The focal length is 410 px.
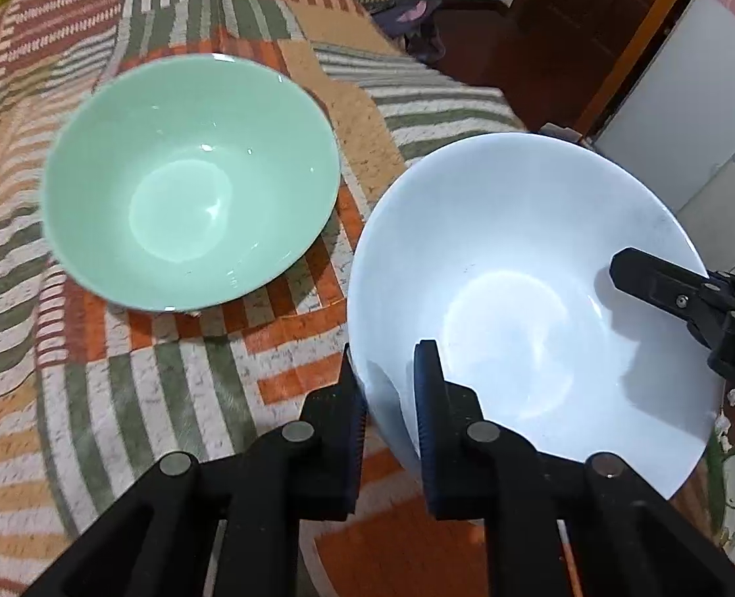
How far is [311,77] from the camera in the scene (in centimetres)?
29.6

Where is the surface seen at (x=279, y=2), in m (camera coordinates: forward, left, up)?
(0.368, 0.109, 0.335)

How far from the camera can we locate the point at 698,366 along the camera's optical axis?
120 mm

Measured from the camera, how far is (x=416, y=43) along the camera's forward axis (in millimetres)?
1197

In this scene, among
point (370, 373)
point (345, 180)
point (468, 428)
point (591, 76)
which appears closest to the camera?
point (468, 428)

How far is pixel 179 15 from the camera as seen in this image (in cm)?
31.4

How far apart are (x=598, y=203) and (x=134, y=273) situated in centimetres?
21.0

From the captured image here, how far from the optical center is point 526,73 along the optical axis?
4.743 ft

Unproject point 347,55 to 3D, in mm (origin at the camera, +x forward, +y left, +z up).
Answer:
(345, 23, 236)

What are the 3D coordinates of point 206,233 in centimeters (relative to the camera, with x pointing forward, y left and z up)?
(19.4, 8.3, 3.1)

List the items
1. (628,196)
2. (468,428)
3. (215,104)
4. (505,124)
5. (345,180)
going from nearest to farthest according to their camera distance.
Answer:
(468,428) < (628,196) < (215,104) < (345,180) < (505,124)

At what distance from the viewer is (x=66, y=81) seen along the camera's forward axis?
0.874 feet

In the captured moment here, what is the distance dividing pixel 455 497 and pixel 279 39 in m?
0.392

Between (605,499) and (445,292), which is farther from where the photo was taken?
(445,292)

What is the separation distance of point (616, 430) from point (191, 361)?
0.181 meters

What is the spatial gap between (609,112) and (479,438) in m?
1.297

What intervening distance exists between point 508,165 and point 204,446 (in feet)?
0.559

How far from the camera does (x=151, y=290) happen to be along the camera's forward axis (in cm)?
15.4

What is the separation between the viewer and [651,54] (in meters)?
0.762

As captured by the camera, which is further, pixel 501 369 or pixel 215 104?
pixel 215 104

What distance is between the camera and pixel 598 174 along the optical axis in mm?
143

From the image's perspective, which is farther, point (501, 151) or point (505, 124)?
point (505, 124)

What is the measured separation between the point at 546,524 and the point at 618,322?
12.9 centimetres
